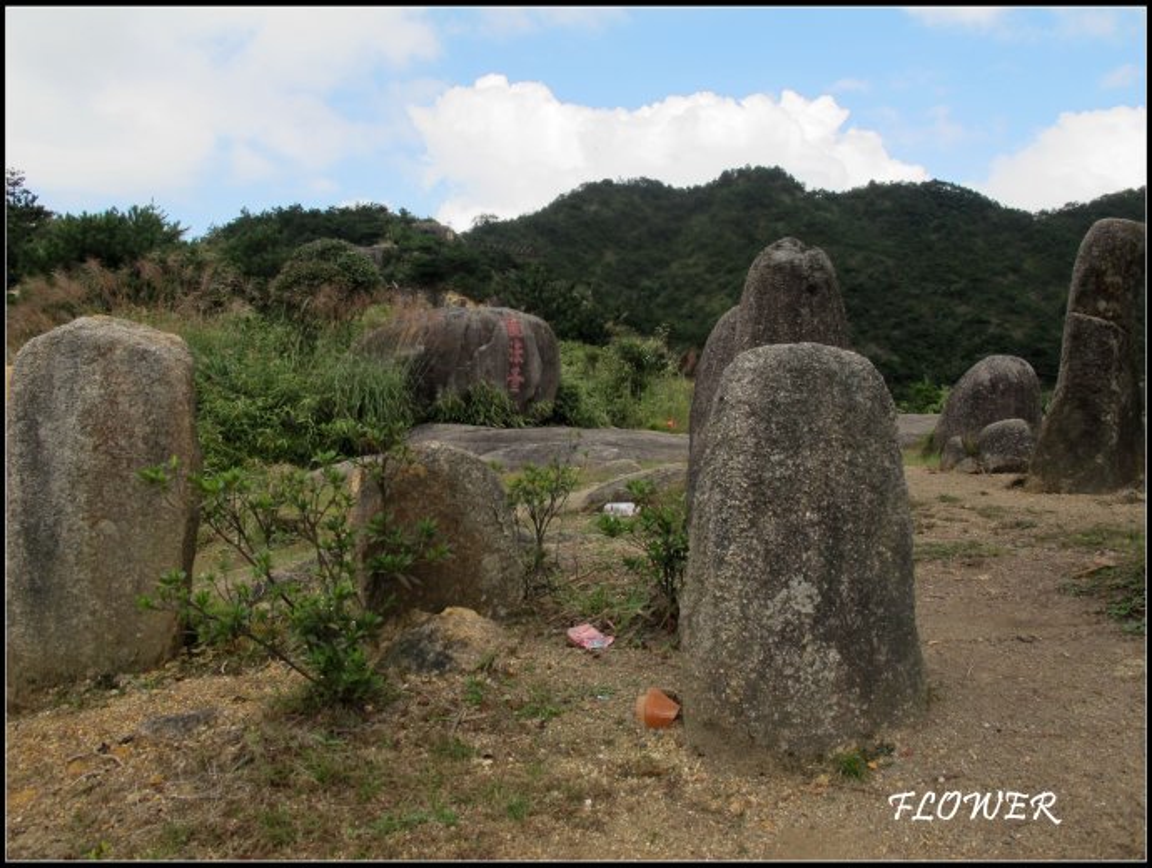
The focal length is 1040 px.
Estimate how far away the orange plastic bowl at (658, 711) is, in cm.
359.0
